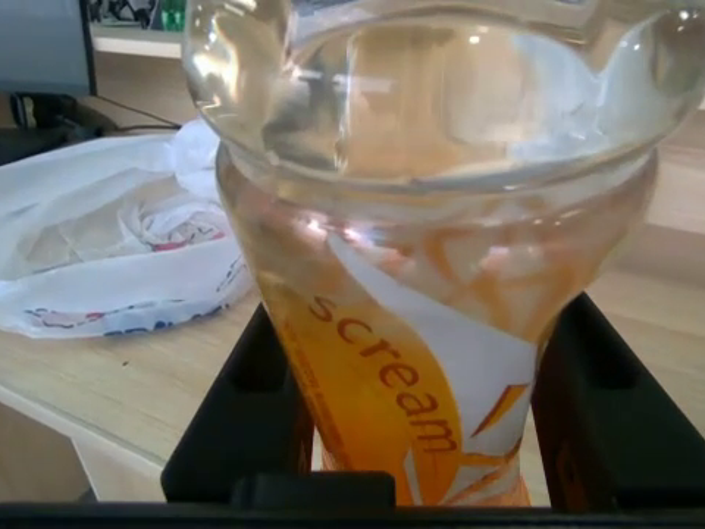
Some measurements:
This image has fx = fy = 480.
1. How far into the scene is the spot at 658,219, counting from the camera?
551 mm
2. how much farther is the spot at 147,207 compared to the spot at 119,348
196 mm
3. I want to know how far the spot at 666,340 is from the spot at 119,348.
445 mm
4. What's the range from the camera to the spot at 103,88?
881 mm
